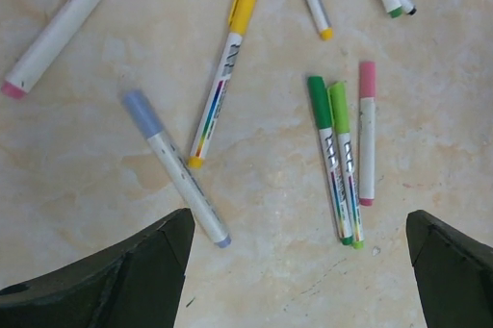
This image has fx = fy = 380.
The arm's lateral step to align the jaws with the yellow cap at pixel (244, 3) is 42mm to the left.
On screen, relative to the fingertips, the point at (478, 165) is higher.
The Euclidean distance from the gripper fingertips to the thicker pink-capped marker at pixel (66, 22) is 190mm.
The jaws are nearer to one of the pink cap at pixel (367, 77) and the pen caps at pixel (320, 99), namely the pen caps.
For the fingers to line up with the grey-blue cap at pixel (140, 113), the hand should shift 104mm to the left.
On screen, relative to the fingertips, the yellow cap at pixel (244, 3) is higher.
